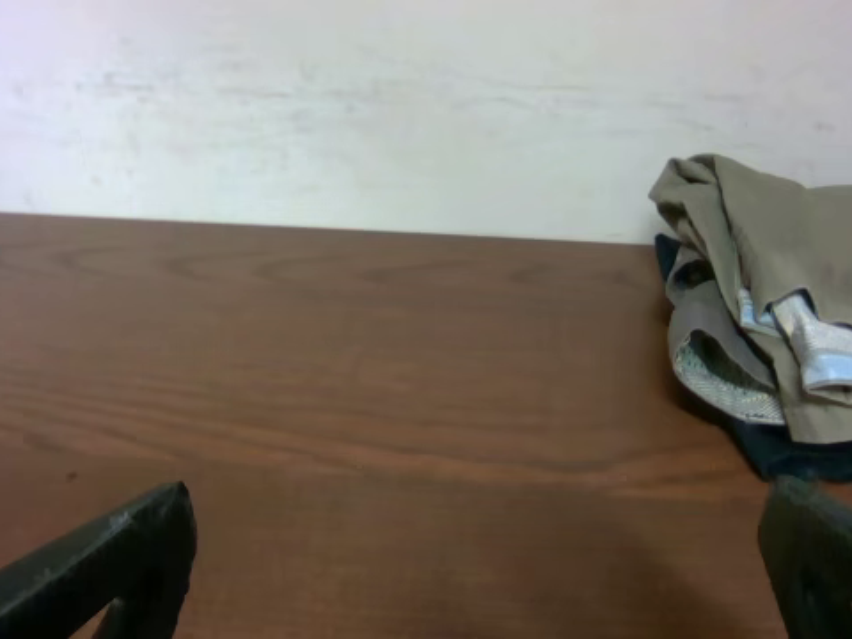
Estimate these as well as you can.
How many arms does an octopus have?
Eight
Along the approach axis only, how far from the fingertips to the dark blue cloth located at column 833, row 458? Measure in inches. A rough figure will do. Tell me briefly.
8 inches.
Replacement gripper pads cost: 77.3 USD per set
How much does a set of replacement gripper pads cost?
77.3 USD
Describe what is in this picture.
A brown wood-grain tabletop stands against a scuffed white wall, with a pile of folded khaki and dark blue fabric at the right and dark gripper fingers in the lower corners.
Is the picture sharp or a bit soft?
A bit soft
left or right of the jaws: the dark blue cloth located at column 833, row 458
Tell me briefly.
It's right for the dark blue cloth located at column 833, row 458.
